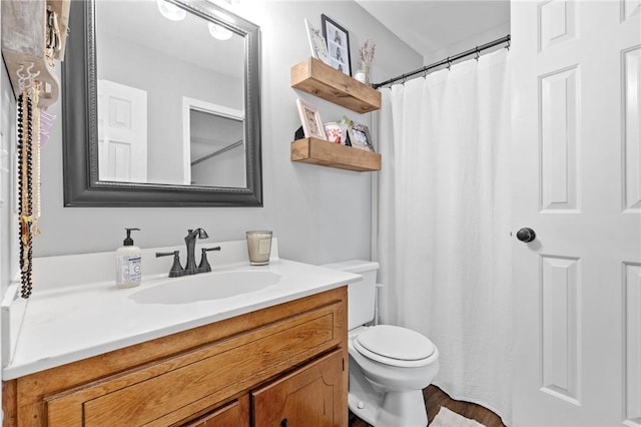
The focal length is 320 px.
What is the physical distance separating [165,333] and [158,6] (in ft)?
4.09

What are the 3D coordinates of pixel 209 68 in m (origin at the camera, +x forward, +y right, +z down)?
(1.38, -0.48, -0.63)

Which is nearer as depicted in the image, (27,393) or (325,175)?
(27,393)

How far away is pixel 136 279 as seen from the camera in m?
1.03

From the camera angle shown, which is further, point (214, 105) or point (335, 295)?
point (214, 105)

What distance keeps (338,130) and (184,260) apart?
3.44ft

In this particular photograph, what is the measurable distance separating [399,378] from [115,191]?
4.39ft

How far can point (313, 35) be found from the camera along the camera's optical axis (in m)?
1.72

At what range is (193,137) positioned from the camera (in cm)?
133

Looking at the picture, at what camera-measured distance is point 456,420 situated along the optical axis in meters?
1.59

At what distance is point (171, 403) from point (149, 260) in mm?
600

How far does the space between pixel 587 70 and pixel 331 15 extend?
1.35m

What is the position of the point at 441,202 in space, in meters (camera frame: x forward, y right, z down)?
(1.83, 0.70, -0.06)

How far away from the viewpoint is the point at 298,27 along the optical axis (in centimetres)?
173

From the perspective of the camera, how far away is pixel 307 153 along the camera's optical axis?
1.57m

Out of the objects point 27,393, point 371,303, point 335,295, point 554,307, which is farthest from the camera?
point 371,303

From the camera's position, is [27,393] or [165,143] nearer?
[27,393]

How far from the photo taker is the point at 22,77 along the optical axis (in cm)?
61

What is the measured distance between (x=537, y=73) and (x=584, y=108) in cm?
26

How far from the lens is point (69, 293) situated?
3.16 ft

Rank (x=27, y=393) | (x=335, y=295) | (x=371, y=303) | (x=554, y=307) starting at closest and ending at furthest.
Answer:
(x=27, y=393) < (x=335, y=295) < (x=554, y=307) < (x=371, y=303)

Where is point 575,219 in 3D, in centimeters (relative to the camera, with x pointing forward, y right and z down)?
(131, 105, 2)

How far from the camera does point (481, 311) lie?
172cm
